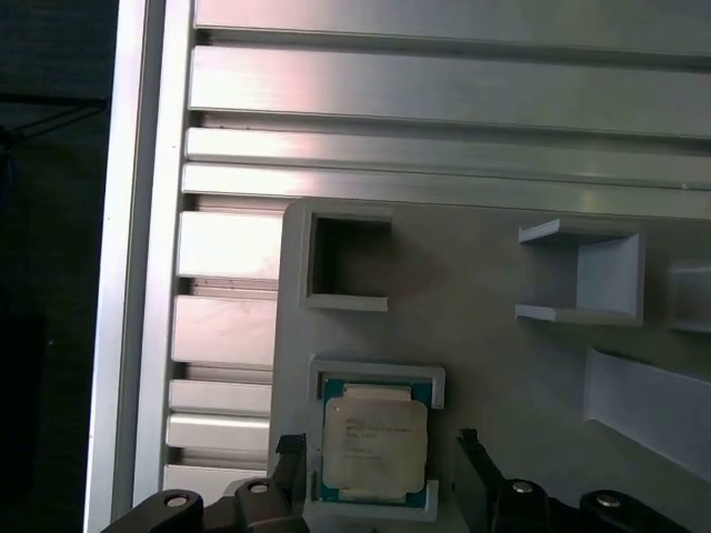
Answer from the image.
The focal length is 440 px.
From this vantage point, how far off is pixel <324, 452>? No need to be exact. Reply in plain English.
Its depth is about 18 cm.

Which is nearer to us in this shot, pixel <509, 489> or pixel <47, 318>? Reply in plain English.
Looks like pixel <509, 489>.

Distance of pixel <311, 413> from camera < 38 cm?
Yes.

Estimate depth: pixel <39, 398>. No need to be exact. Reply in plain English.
Its depth is about 107 cm.

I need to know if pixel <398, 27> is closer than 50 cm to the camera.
Yes.

